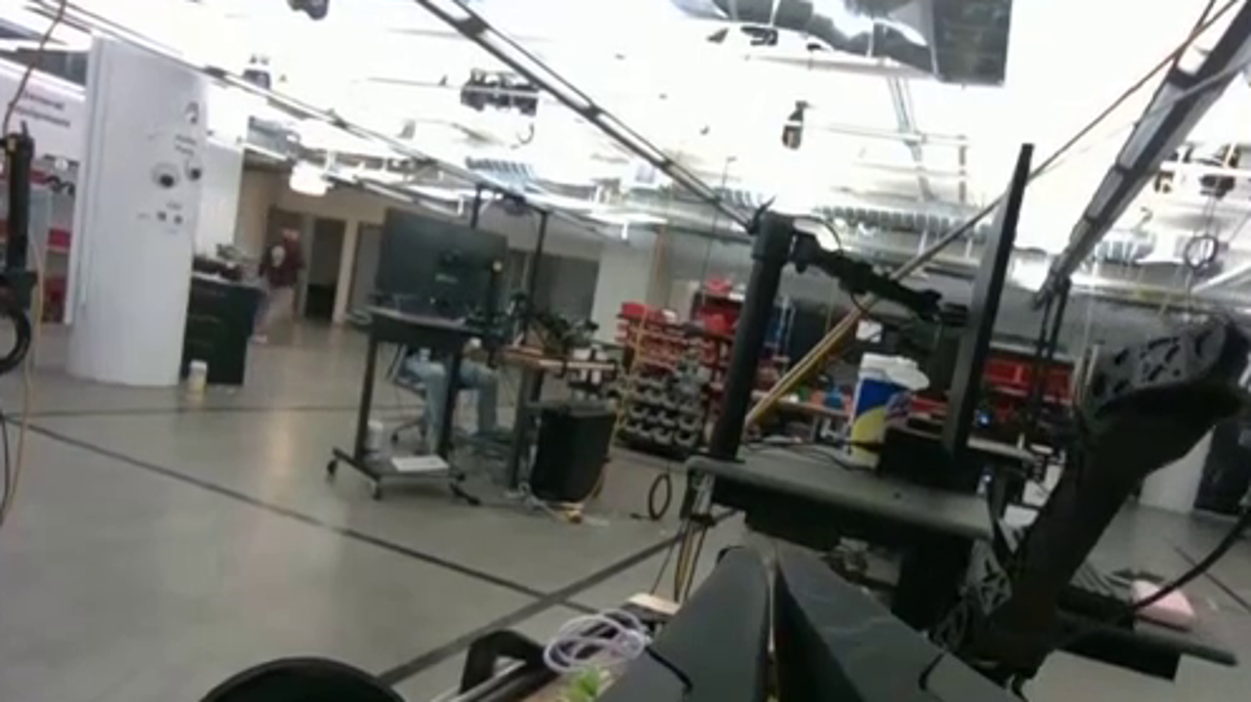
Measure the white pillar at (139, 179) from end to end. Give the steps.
Real size ≈ 166.3 cm
Opposite edges: (118, 383), (153, 55)
Size in the image = √((153 - 118)² + (383 - 55)²) = 330 px
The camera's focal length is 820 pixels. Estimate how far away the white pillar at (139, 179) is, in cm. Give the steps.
Distance from the camera = focal length × real size / size in the image = 820 × 166.3 / 330 = 413.2 cm
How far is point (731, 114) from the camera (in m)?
4.84
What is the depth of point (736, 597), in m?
0.09
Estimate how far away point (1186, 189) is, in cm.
442.9
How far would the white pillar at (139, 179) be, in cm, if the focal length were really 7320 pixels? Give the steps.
Distance from the camera = focal length × real size / size in the image = 7320 × 166.3 / 330 = 3688.8 cm
